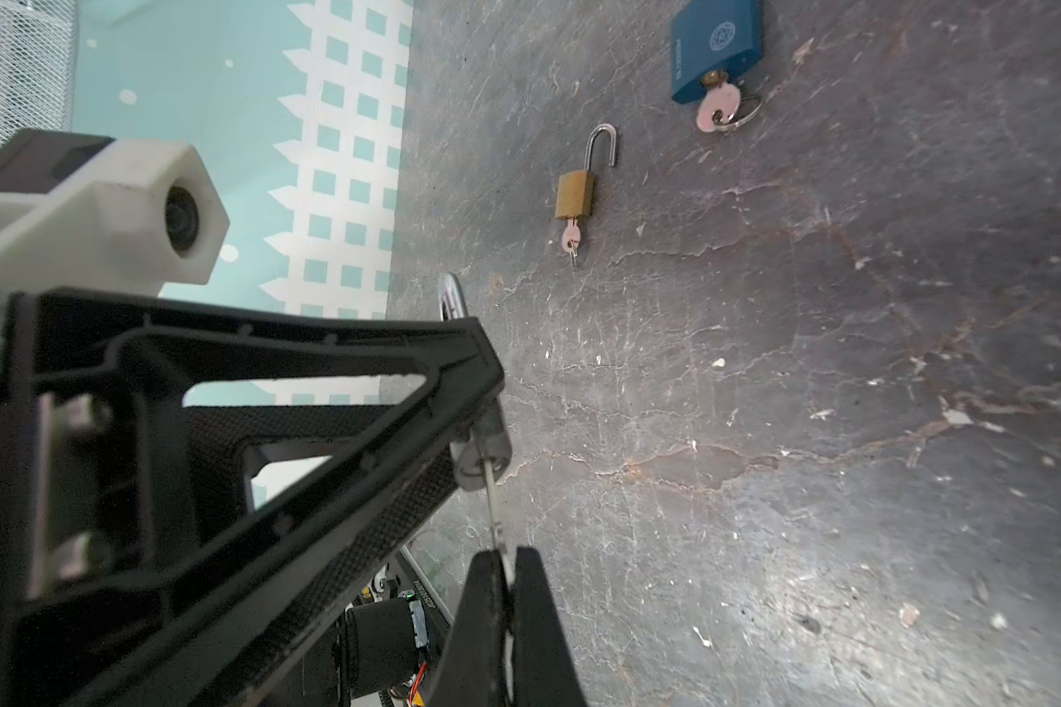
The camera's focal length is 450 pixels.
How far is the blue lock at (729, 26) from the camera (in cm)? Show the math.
Physical span: about 3.9 cm
Edge pixels: (672, 26), (761, 26)
Span in the image = 761 - 672 = 89 px
Depth = focal length * physical span / span in the image = 450 * 3.9 / 89 = 19.7 cm
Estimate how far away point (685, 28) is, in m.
0.195
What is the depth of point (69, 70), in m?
0.399
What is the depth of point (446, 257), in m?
0.445
